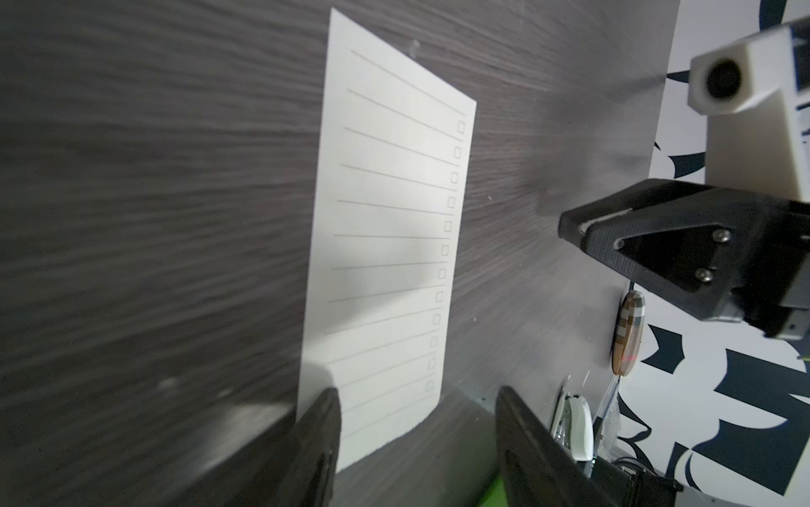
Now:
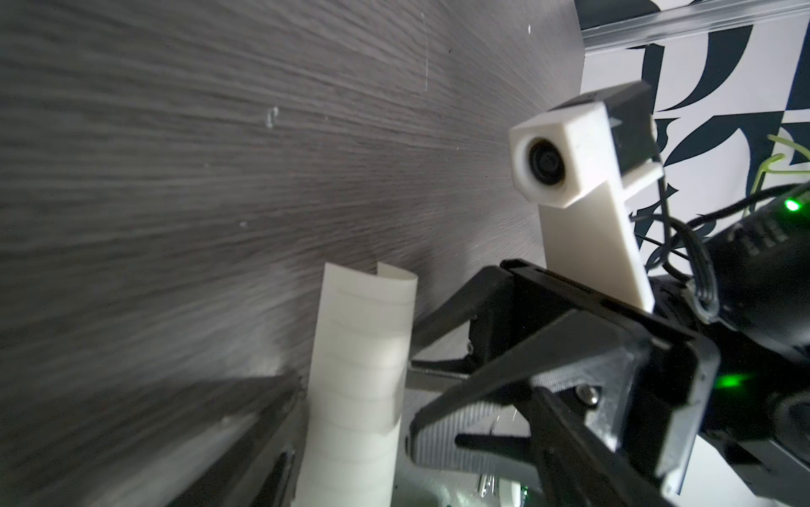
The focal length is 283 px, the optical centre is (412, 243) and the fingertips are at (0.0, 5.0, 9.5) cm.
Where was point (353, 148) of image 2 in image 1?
[465, 81]
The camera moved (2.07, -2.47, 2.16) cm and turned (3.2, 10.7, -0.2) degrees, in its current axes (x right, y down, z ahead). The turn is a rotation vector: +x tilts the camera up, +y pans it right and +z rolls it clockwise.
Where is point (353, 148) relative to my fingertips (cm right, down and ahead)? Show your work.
Same point in image 1: (465, 81)
Lens distortion: small
Corrected for the turn = (465, 81) rotated by (-3.2, -10.7, 0.2) degrees = (411, 104)
Shift in x = 411 - 353 = 58 px
Pixels from centre = 411 - 412 = -1 px
Depth = (focal length × move right - pixels from centre × move ahead) / shift = (283 × 2.07 - (-1) × 2.16) / 58 = (585.81 - (-2.16)) / 58 = 587.97 / 58 = 10.1 cm
Right of the camera ≈ -2.1 cm
Down from the camera ≈ -3.2 cm
Offset = (right, down, depth) - fingertips = (-2.1, -3.2, 10.1) - (0.0, 5.0, 9.5) = (-2.1, -8.2, 0.6) cm
Is that point where the fingertips would close? no
